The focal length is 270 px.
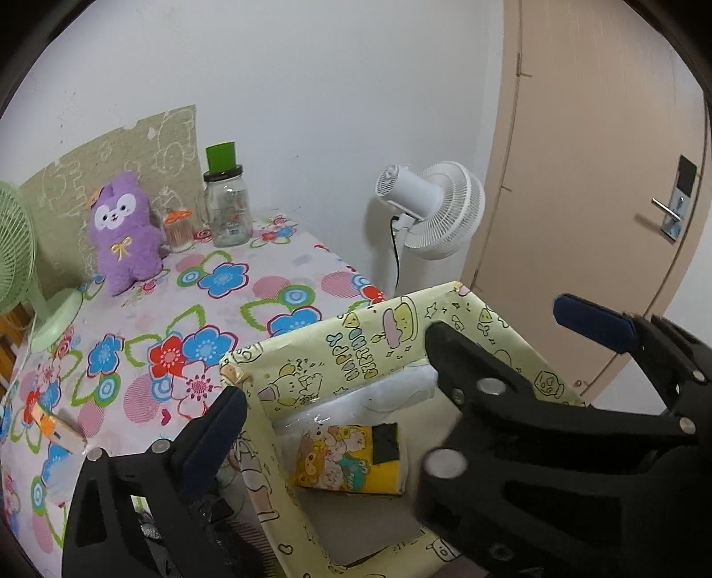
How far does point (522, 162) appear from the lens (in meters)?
0.799

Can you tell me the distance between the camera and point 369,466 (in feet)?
0.516

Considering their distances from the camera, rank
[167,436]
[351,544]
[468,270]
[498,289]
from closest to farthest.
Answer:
[351,544]
[167,436]
[498,289]
[468,270]

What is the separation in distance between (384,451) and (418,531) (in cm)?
7.2

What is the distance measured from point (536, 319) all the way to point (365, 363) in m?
1.110

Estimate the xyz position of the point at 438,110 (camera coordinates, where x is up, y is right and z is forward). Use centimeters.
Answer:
(64.2, 25.4, 68.1)

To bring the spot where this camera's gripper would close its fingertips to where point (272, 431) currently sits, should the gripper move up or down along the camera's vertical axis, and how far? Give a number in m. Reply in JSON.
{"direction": "down", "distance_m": 0.057}

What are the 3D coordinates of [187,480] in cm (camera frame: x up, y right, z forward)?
(-5.3, -5.3, 6.0)

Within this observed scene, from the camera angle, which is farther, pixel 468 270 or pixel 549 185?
pixel 468 270

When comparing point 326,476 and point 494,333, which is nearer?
point 326,476

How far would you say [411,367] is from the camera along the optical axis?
0.256 m

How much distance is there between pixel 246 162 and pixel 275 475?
1.944 feet

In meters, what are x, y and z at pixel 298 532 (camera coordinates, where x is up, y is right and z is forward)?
(-0.109, -0.030, 0.099)

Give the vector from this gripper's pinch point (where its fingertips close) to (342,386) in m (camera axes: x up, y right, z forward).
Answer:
(-0.026, -0.013, 0.084)

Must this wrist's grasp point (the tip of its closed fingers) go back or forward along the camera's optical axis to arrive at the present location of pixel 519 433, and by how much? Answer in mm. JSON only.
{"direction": "back", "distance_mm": 79}

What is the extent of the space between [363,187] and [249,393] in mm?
697

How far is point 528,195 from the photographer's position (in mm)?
841

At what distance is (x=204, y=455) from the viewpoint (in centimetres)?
7.2

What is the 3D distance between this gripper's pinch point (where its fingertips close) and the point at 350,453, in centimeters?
7.0

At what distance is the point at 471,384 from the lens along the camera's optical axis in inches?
2.86

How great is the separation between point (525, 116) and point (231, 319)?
113.3 cm

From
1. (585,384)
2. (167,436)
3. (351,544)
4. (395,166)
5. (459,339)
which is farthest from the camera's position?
(585,384)

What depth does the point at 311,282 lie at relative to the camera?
0.378 m

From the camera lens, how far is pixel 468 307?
0.213 metres

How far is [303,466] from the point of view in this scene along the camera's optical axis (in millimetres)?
165

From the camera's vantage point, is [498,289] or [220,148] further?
[498,289]
